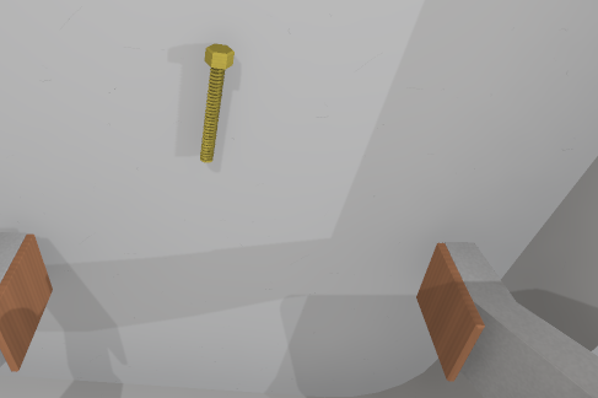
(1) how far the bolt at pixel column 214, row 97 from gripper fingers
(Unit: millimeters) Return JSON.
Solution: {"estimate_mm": 48}
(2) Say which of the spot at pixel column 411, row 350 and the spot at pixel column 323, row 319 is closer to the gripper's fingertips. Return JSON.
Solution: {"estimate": "spot at pixel column 323, row 319"}
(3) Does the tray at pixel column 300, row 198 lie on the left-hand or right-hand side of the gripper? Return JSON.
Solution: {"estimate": "right"}
